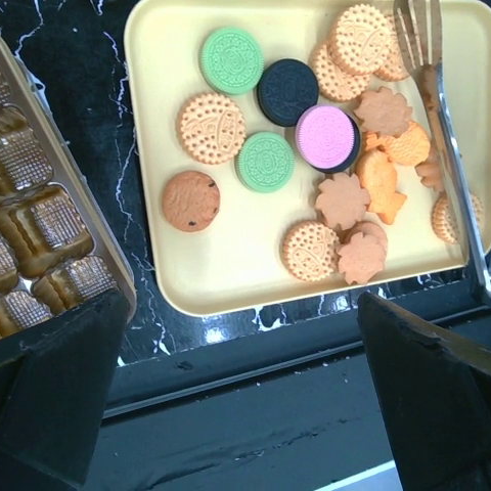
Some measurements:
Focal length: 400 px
**If the left side of the image is trimmed away right up to the gripper, is the brown moulded insert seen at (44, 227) removed?**
Yes.

**Seen from the wrist camera, if the gripper carried a box over to the brown moulded insert, which way would the gripper move, right or left?**
Left.

